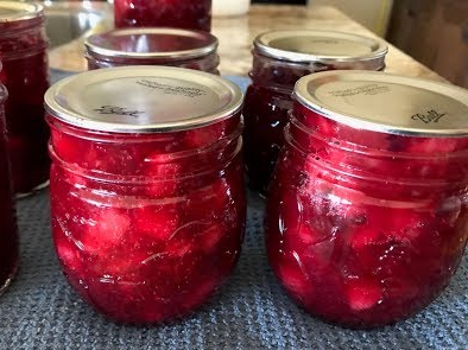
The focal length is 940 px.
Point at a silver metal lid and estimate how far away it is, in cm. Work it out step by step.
Pixel: (141, 99)
Opposite edges: (44, 101), (241, 99)
Size in pixels = sqrt((241 - 44)^2 + (101 - 99)^2) = 197 px
Real size: about 7.1 cm
Depth = focal length * real size / size in pixels = 940 * 7.1 / 197 = 33.9 cm
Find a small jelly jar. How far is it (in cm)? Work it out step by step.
Pixel: (145, 189)
Opposite edges: (143, 65), (152, 322)
Size in pixels = sqrt((152 - 143)^2 + (322 - 65)^2) = 257 px
Real size: about 9.0 cm
Depth = focal length * real size / size in pixels = 940 * 9.0 / 257 = 32.9 cm
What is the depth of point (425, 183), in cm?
31.5
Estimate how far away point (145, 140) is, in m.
0.309
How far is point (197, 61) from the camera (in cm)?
40.9
